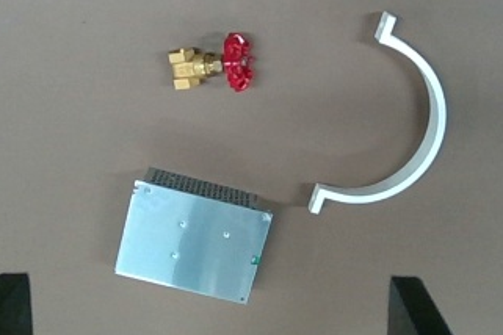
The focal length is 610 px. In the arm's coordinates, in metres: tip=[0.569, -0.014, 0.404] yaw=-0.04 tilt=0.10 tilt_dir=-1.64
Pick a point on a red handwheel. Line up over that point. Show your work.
Red handwheel: pixel (237, 58)
Spot straight below the gripper: (237, 74)
Gap right in the image ≈ 0.000 m
Gap up in the image ≈ 0.014 m
Image right, in the arm's axes = (cos(yaw), sin(yaw)) = (cos(-0.04), sin(-0.04)) = (0.999, -0.040)
Image up, in the arm's axes = (-sin(yaw), cos(yaw)) = (0.040, 0.999)
Move = gap right · image right + gap up · image up = 0.000 · (0.999, -0.040) + 0.014 · (0.040, 0.999) = (0.001, 0.014) m
New position = tip + move = (0.569, -0.014) + (0.001, 0.014) = (0.570, 0.000) m
Distance to move = √(0.001² + 0.014²) = 0.014 m
Lined up before the move (within 0.02 m)? 0.014 < 0.02, so yes
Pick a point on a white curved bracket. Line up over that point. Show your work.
White curved bracket: pixel (419, 163)
Spot straight below the gripper: (237, 74)
Gap right in the image ≈ 0.168 m
Gap up in the image ≈ -0.090 m
Image right, in the arm's axes = (cos(yaw), sin(yaw)) = (cos(-0.04), sin(-0.04)) = (0.999, -0.040)
Image up, in the arm's axes = (-sin(yaw), cos(yaw)) = (0.040, 0.999)
Move = gap right · image right + gap up · image up = 0.168 · (0.999, -0.040) + (-0.090) · (0.040, 0.999) = (0.164, -0.097) m
New position = tip + move = (0.569, -0.014) + (0.164, -0.097) = (0.733, -0.111) m
Distance to move = √(0.164² + (-0.097)²) = 0.191 m
Lined up before the move (within 0.02 m)? 0.191 ≥ 0.02, so no
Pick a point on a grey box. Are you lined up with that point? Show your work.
Grey box: pixel (196, 234)
Spot straight below the gripper: (237, 74)
Gap right in the image ≈ -0.041 m
Gap up in the image ≈ -0.152 m
Image right, in the arm's axes = (cos(yaw), sin(yaw)) = (cos(-0.04), sin(-0.04)) = (0.999, -0.040)
Image up, in the arm's axes = (-sin(yaw), cos(yaw)) = (0.040, 0.999)
Move = gap right · image right + gap up · image up = -0.041 · (0.999, -0.040) + (-0.152) · (0.040, 0.999) = (-0.047, -0.150) m
New position = tip + move = (0.569, -0.014) + (-0.047, -0.150) = (0.522, -0.164) m
Distance to move = √((-0.047)² + (-0.150)²) = 0.157 m
Lined up (within 0.02 m)? 0.157 ≥ 0.02, so no
